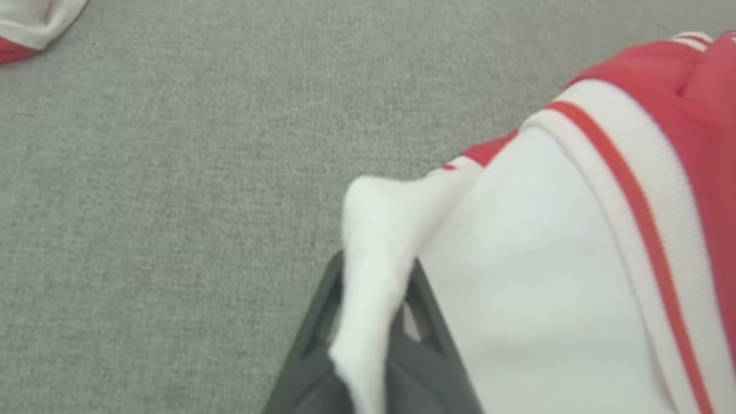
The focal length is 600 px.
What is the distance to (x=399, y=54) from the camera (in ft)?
0.832

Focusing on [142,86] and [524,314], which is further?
[142,86]

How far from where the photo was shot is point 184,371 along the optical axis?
0.150m

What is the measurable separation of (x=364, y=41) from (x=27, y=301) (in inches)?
6.58

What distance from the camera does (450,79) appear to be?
0.794 feet

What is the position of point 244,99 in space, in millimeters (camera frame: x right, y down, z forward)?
(-46, -40, 225)

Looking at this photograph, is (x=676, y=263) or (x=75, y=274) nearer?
(x=676, y=263)

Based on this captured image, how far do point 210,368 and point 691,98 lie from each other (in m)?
0.138

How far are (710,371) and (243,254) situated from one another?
123 millimetres

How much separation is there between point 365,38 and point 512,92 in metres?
0.068

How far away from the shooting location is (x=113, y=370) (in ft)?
0.487

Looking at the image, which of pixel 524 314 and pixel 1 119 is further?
pixel 1 119

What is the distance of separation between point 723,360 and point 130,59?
226mm

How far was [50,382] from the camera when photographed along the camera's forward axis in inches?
5.71

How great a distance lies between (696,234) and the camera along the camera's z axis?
12.2 cm

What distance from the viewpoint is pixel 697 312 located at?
0.120 m

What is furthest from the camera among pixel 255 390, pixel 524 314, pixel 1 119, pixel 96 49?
pixel 96 49

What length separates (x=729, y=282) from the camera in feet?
0.403

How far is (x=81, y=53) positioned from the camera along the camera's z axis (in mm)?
243

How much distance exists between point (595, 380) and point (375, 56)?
0.171 metres

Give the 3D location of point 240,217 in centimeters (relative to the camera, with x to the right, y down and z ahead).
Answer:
(-4.0, 0.3, 18.5)

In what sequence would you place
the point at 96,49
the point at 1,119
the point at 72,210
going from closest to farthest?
the point at 72,210
the point at 1,119
the point at 96,49

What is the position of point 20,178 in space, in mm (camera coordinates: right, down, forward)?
(-113, -9, 191)
